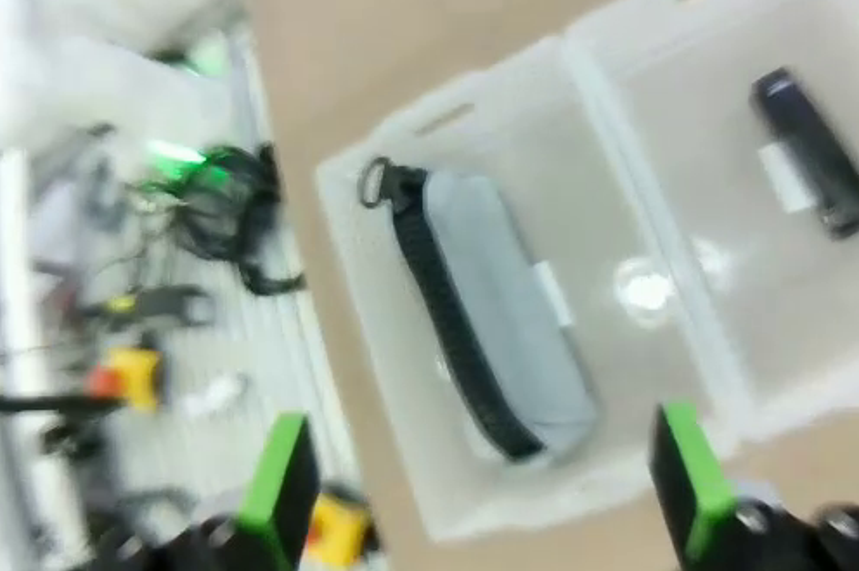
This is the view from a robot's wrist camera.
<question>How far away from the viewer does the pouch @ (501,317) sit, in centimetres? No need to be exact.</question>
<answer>44 centimetres</answer>
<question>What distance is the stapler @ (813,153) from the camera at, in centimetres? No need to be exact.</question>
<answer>35 centimetres</answer>
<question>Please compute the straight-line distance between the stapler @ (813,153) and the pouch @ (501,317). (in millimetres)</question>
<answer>238 millimetres</answer>
